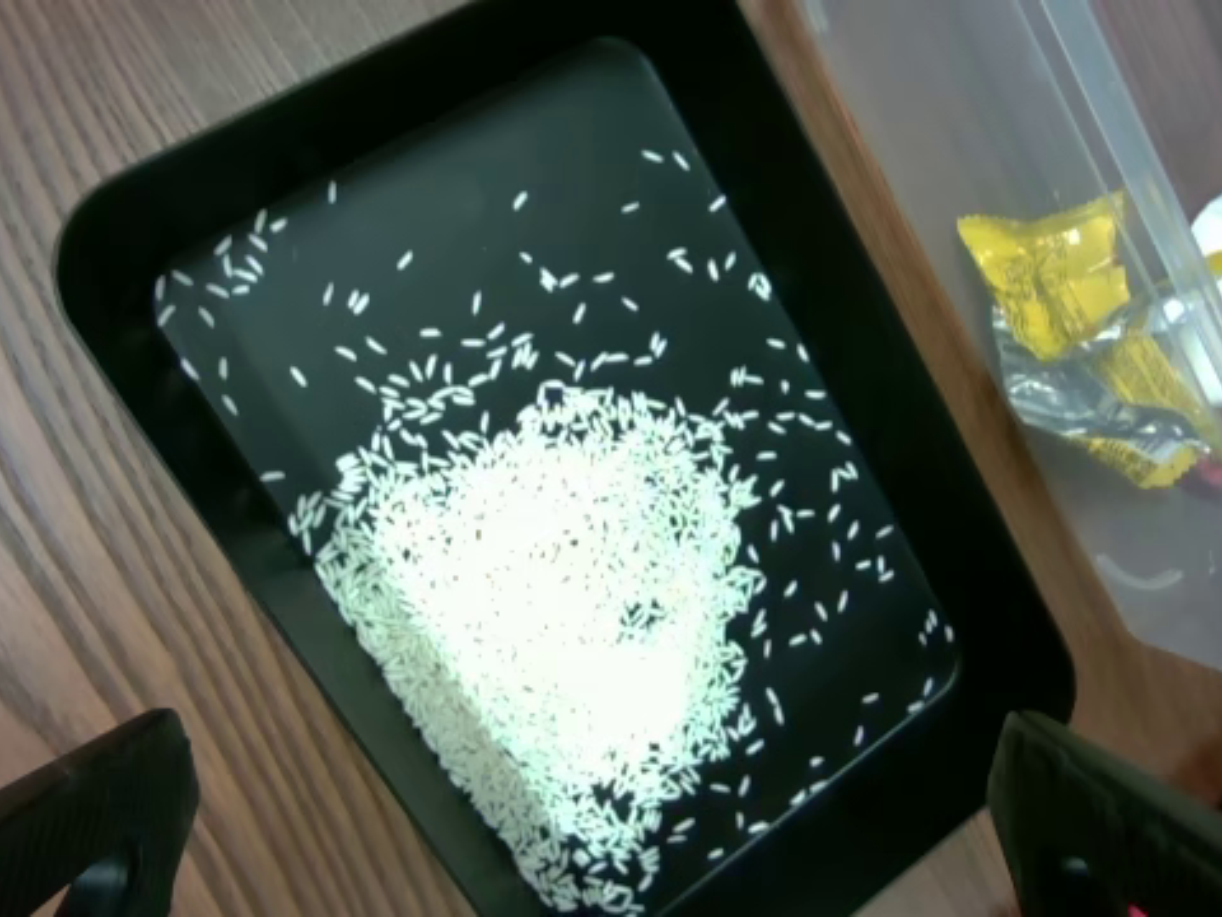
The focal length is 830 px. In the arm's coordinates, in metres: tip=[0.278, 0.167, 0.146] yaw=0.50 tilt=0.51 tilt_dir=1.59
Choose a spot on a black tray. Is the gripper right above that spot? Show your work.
Black tray: pixel (98, 248)
Going straight down, the gripper lands at: (466, 572)
Error right in the image ≈ -0.090 m
Error up in the image ≈ 0.083 m
Image right, in the arm's axes = (cos(yaw), sin(yaw)) = (cos(0.50), sin(0.50)) = (0.878, 0.479)
Image up, in the arm's axes = (-sin(yaw), cos(yaw)) = (-0.479, 0.878)
Move = error right × image right + error up × image up = -0.090 × (0.878, 0.479) + 0.083 × (-0.479, 0.878) = (-0.119, 0.030) m
New position = tip + move = (0.278, 0.167) + (-0.119, 0.030) = (0.159, 0.197) m
Distance to move = √((-0.119)² + 0.030²) = 0.123 m
Lined up (within 0.02 m)? 0.123 ≥ 0.02, so no
